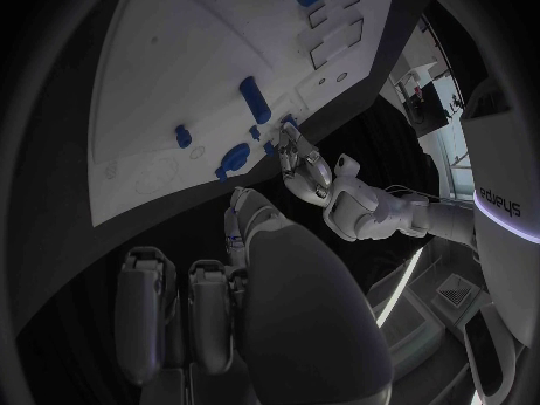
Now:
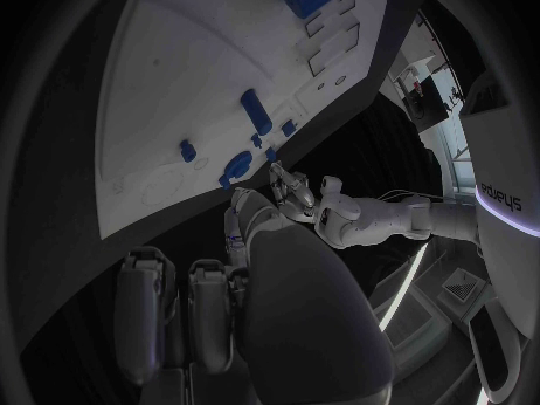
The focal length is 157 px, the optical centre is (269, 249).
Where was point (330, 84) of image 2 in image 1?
[331, 80]
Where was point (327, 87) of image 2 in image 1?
[328, 83]
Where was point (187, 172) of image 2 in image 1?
[183, 161]
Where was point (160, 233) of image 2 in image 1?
[154, 224]
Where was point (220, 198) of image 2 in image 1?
[217, 191]
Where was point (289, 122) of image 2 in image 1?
[288, 116]
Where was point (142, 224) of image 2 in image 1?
[135, 213]
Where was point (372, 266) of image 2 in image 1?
[367, 267]
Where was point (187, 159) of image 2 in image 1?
[182, 145]
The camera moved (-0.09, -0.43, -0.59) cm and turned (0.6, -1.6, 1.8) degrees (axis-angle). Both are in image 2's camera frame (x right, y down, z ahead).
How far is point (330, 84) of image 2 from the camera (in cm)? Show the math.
Same point in image 1: (331, 80)
Lens distortion: too large to triangulate
Depth by eye ~ 19.9 cm
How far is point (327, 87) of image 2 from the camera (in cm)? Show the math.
Same point in image 1: (328, 83)
Lens distortion: too large to triangulate
Depth by eye ~ 20.4 cm
